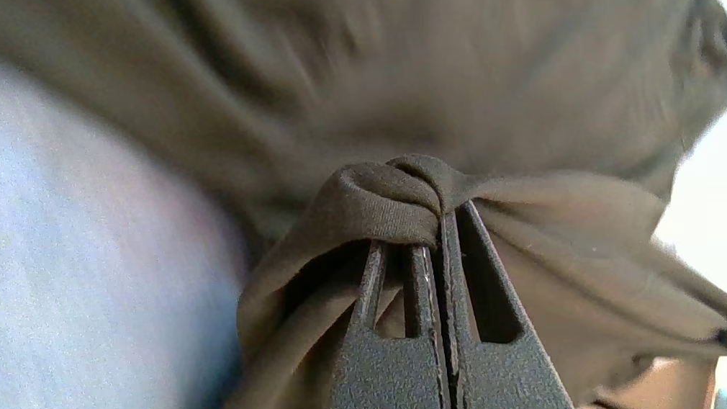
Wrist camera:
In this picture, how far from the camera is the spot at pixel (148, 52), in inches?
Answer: 5.9 in
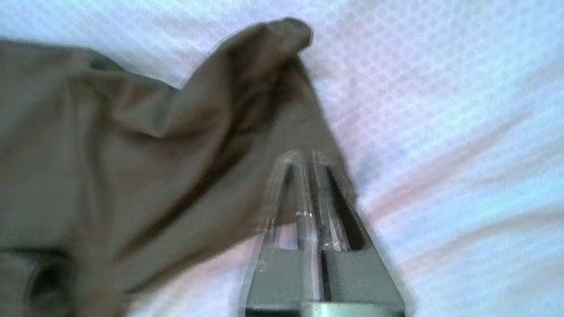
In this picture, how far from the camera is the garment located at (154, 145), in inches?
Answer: 7.5 in
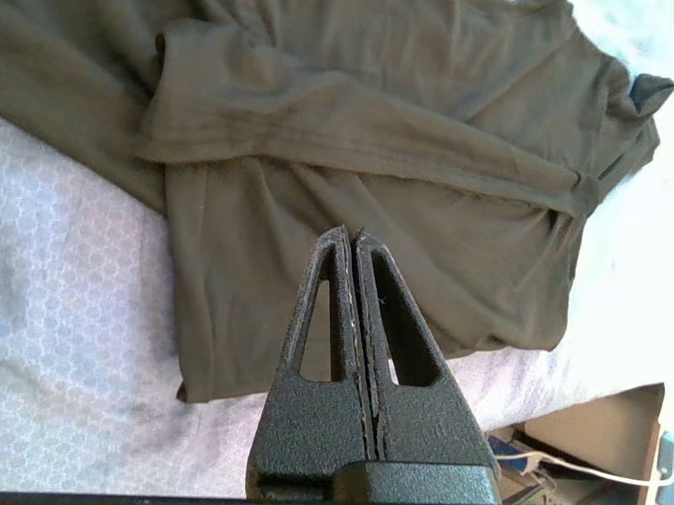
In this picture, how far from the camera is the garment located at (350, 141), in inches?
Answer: 11.4 in
